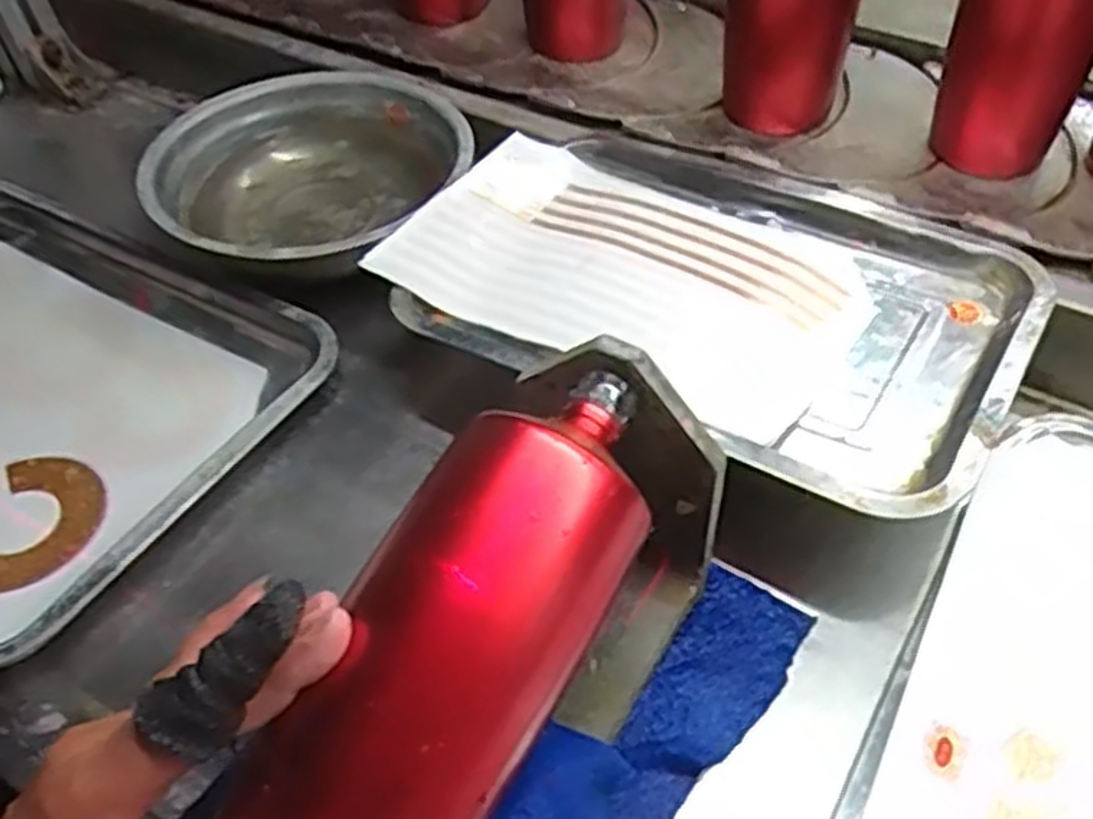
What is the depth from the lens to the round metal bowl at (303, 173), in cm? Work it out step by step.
Opposite edges: (136, 167), (471, 167)
Actual span across the view ≈ 21.6 cm
Span in the image = 471 − 136 = 335 px
Focal length ≈ 950 px
Depth = focal length × actual span / span in the image = 950 × 21.6 / 335 = 61.3 cm
